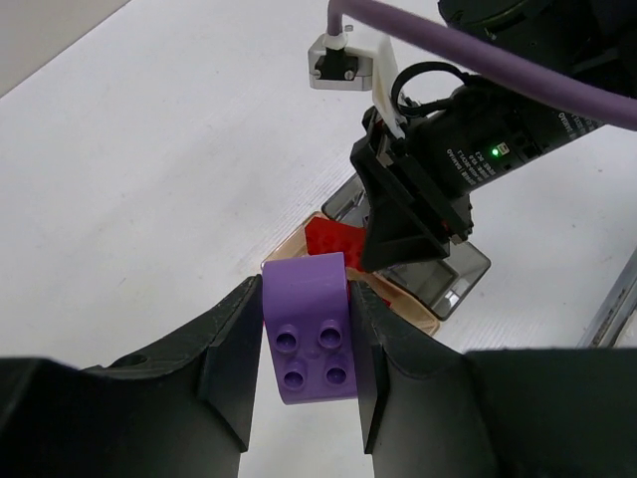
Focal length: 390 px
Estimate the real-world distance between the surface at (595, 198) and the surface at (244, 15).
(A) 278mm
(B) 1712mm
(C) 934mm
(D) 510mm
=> D
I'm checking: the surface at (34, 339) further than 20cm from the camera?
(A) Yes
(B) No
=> A
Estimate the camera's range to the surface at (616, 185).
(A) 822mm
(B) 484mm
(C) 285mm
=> B
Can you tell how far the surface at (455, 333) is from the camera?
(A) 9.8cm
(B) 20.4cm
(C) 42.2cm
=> C
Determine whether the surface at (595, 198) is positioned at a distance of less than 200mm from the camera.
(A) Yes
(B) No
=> B
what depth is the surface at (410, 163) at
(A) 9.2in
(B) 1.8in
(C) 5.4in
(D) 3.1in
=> A
